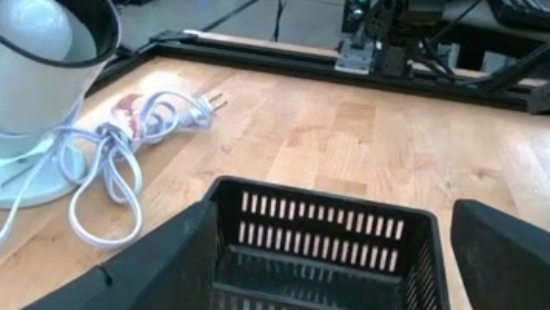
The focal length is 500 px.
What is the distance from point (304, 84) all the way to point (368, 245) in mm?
426

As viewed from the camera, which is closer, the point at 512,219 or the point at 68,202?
the point at 512,219

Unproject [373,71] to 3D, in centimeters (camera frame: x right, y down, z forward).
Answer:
(15.1, -12.7, 75.3)

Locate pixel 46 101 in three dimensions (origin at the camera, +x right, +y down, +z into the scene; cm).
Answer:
(-16.5, -3.9, 36.2)

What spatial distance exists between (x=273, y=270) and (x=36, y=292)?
0.156m

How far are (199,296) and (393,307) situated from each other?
26.7 centimetres

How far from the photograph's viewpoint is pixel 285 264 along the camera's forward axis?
1.187ft

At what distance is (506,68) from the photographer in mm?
719

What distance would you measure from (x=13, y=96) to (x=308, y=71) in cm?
48.3

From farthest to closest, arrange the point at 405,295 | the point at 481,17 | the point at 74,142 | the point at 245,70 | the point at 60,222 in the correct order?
the point at 481,17 → the point at 245,70 → the point at 74,142 → the point at 60,222 → the point at 405,295

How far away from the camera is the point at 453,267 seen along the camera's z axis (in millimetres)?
384

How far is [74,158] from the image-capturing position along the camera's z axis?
442 mm

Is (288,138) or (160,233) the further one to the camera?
(288,138)

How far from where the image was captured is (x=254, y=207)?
0.353m

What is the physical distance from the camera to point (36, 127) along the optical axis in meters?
0.389

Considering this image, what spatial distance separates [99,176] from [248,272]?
185 mm

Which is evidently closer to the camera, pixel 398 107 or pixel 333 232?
pixel 333 232

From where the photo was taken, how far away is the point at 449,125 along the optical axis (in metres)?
0.634

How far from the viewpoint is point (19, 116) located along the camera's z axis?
37.1 centimetres

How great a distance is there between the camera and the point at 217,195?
1.134 feet

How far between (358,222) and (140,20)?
315.3cm

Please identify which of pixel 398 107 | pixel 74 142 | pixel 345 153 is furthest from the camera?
pixel 398 107

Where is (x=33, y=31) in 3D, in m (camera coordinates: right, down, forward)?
(-0.175, -0.089, 0.359)
